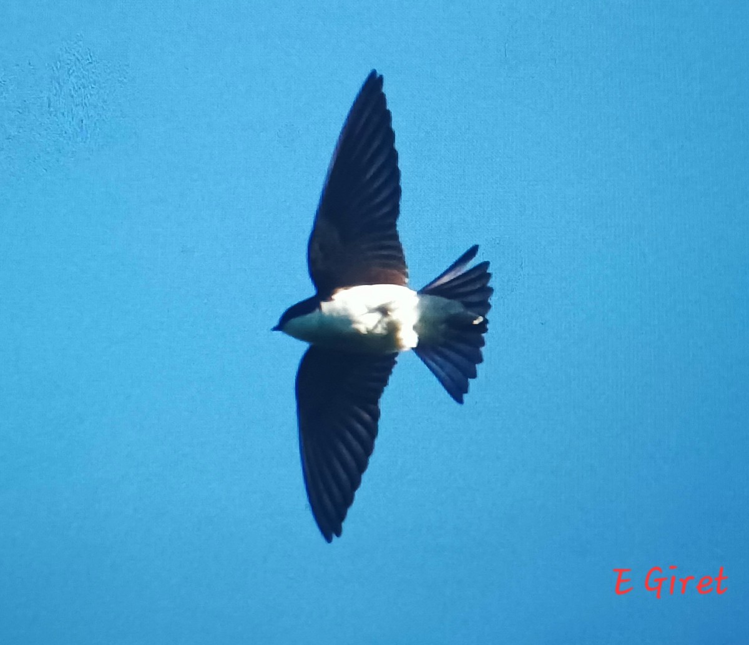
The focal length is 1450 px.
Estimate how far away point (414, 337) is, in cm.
83.4
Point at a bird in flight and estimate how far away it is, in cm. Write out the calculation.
Location: (371, 313)
Edges: (337, 534), (382, 81)
Size in the image = sqrt((382 - 337)**2 + (534 - 81)**2) = 455 px
Real size ~ 26.2 cm
Distance from the camera = focal length * real size / size in the image = 1450 * 26.2 / 455 = 83.5 cm
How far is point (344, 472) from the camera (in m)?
0.841
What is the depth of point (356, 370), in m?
0.851
